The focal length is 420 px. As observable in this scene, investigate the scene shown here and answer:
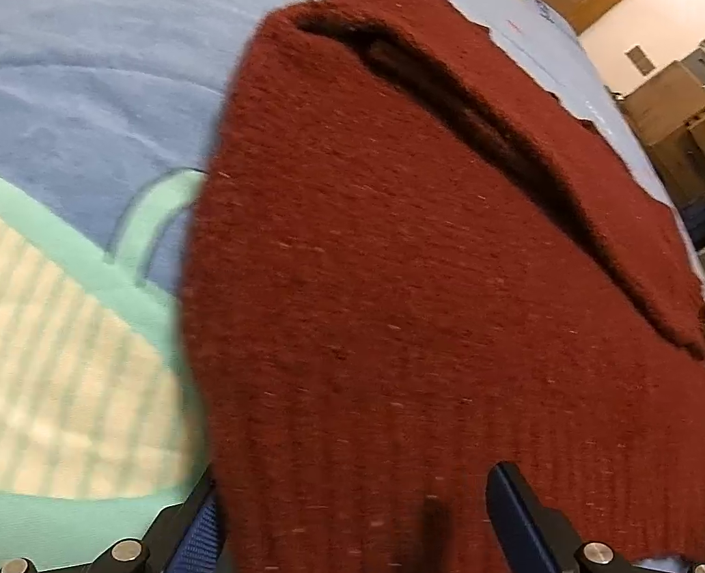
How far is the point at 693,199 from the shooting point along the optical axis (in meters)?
1.579

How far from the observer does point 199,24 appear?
22.2 cm

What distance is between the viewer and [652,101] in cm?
149.2

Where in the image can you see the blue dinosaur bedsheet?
[16, 65]

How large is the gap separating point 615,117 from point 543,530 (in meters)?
1.250

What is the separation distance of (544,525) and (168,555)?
8.4 centimetres

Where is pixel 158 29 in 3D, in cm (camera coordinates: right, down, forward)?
(-11.8, -16.5, 20.3)

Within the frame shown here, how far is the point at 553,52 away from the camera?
900 mm

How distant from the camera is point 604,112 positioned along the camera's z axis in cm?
87.9

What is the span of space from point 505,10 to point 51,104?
1.117 meters

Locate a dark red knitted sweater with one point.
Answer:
(426, 276)

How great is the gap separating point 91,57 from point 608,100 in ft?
4.284

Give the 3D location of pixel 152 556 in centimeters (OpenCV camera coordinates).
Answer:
(-4.2, 5.3, 6.4)

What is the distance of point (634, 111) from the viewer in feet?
5.230

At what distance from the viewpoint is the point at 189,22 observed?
0.219 meters

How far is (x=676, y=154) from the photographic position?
1.439 meters
